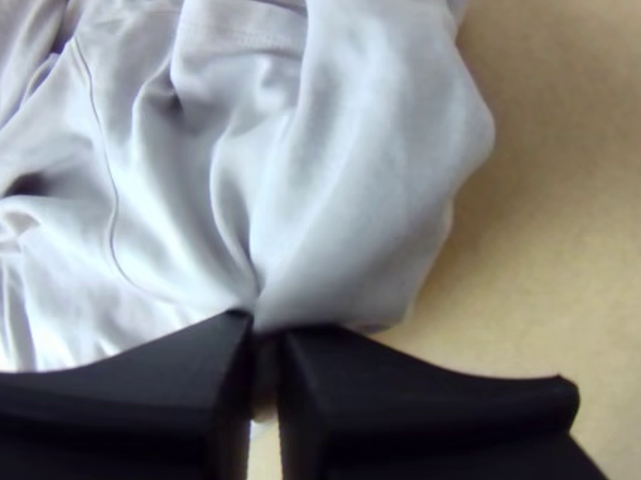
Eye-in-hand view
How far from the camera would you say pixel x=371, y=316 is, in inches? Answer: 4.0 inches
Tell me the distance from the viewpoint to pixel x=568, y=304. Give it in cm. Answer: 15.1 centimeters
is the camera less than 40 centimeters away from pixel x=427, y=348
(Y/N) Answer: Y
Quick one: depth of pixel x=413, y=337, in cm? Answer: 16.8 centimeters
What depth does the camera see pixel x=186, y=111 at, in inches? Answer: 5.4 inches
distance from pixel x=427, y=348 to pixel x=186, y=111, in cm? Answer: 12.8 centimeters
